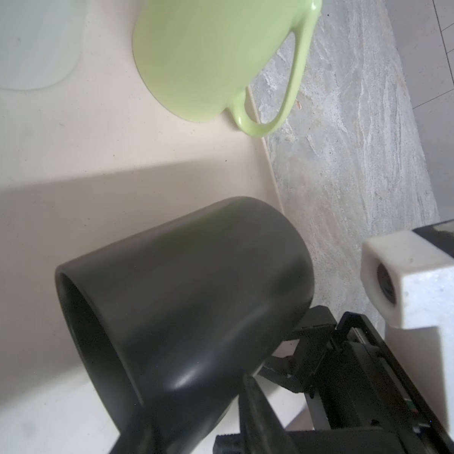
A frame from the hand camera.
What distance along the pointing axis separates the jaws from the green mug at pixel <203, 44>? 109 millimeters
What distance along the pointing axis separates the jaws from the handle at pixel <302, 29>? 105 millimeters
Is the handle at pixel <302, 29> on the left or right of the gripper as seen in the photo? Right
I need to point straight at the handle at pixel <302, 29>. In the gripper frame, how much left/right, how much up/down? Right 56 millimeters, then up 122 millimeters
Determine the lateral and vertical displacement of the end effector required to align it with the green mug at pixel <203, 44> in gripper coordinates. Right 4 millimeters, then up 116 millimeters
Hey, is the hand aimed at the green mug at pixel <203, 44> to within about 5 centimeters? No
